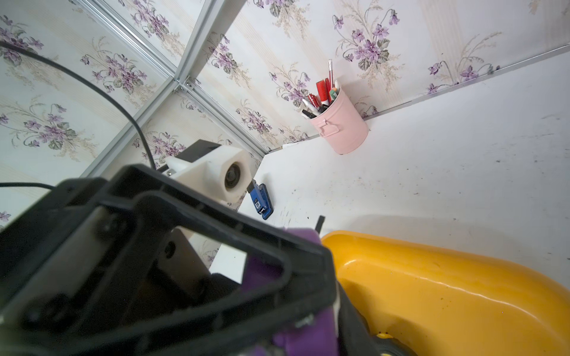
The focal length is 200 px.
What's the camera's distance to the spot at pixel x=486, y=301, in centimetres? about 19.4 centimetres
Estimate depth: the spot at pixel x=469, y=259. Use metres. about 0.177 metres
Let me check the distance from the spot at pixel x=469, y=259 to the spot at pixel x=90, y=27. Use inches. about 37.1 inches
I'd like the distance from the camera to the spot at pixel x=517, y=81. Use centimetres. about 28.7 centimetres
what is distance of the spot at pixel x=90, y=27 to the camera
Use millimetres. about 568 millimetres
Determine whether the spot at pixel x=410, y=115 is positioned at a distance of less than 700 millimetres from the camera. yes
